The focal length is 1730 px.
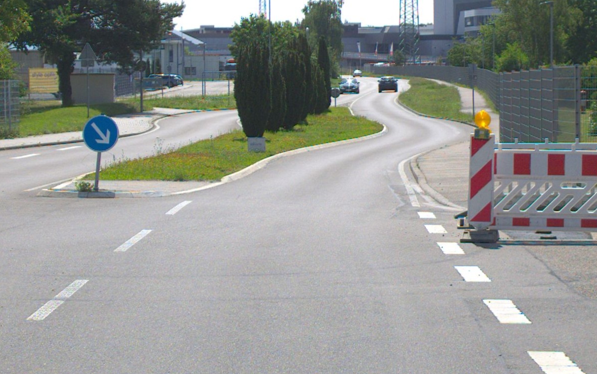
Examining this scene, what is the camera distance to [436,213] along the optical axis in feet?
81.9

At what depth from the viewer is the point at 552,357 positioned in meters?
11.0

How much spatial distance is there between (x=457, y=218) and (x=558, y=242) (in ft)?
12.4

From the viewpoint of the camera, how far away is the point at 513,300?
14018 millimetres

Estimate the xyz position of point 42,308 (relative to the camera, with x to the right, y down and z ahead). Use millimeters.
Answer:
(-1949, 919, 13205)

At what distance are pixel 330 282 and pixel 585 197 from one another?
10110 mm

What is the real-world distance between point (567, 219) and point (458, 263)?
3701 millimetres

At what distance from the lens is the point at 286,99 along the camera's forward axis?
182ft

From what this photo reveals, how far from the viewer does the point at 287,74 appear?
203ft

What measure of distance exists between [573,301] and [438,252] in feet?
14.7

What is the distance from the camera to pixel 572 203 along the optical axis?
24582mm

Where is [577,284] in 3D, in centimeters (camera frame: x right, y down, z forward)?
(250, 86, 1554)

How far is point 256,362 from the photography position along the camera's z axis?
1066 centimetres

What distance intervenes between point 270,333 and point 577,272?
17.0 ft

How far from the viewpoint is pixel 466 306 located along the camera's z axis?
13666 millimetres

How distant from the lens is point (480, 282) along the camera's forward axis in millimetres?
15569

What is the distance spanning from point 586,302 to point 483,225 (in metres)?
8.42

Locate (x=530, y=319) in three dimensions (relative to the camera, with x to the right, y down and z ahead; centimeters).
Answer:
(173, 98, 1292)
